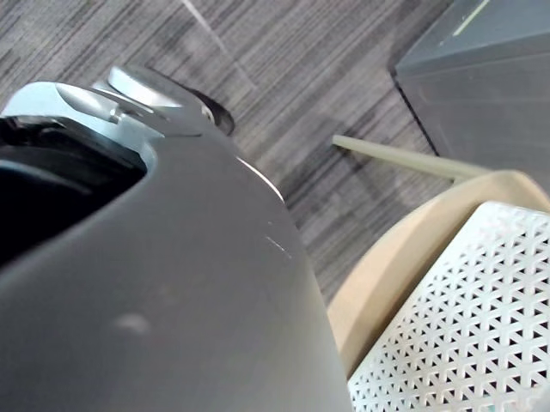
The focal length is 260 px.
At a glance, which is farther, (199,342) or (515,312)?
(515,312)

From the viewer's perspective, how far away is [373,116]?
0.742 meters

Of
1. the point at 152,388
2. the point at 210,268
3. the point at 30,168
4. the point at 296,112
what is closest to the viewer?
the point at 152,388

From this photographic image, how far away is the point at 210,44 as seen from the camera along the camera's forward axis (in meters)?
0.579

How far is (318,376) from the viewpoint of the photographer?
0.138 metres

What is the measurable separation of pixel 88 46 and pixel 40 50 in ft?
0.266

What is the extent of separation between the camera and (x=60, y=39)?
1.620 ft

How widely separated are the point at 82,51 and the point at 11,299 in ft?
2.101

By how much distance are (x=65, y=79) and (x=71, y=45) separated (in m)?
0.071

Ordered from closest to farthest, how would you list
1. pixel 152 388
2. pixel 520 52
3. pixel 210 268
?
1. pixel 152 388
2. pixel 210 268
3. pixel 520 52

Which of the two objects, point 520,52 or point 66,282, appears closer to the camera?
point 66,282

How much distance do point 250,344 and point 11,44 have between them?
0.713 m

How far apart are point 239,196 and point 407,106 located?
0.848 meters

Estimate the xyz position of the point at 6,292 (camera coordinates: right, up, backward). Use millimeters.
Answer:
(-68, -19, -64)

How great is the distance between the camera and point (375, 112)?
29.33 inches

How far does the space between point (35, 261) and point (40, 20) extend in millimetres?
701

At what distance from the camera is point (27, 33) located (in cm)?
47.7

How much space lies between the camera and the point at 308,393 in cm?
12.4

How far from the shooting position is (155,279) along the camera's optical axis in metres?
0.084

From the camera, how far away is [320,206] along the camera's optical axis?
681 mm

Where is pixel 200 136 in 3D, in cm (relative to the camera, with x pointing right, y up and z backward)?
(-5.4, 5.2, -17.3)

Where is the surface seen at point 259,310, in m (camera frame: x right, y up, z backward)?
(-0.012, -0.049, -0.132)
